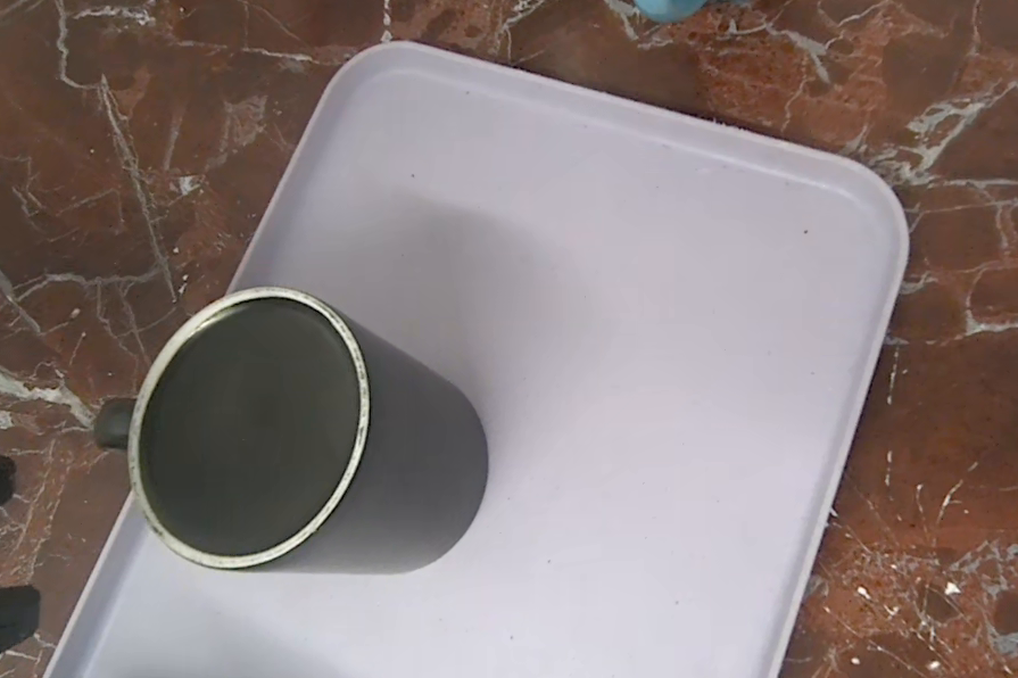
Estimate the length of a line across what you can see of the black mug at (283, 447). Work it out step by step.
Actual size ≈ 11.5 cm
Opposite edges: (155, 361), (442, 554)
Size in the image = √((442 - 155)² + (554 - 361)²) = 346 px
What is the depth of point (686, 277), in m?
0.31
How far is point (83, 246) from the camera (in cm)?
38.7
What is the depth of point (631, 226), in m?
0.32
